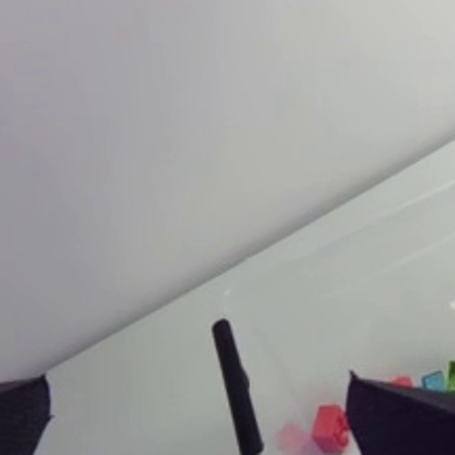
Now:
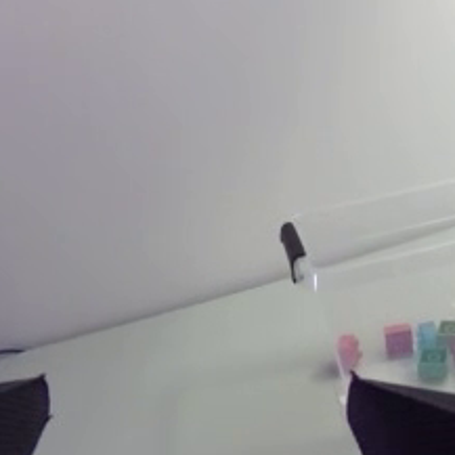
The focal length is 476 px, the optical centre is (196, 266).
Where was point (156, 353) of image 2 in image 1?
[94, 422]
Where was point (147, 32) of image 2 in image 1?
out of view
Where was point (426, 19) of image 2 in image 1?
out of view
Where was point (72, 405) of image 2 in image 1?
out of view
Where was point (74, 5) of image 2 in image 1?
out of view
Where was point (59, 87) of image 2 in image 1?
out of view
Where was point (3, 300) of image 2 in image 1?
out of view
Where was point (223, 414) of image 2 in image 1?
out of view
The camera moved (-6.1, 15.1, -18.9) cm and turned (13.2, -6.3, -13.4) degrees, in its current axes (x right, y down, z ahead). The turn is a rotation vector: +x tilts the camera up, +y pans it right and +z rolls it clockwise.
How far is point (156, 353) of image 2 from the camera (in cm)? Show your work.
In image 1: (94, 422)
Lens distortion: too large to triangulate
Depth ≈ 68.8 cm
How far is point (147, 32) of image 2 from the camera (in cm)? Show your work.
In image 1: out of view, so can't triangulate
Depth ≈ 67.9 cm
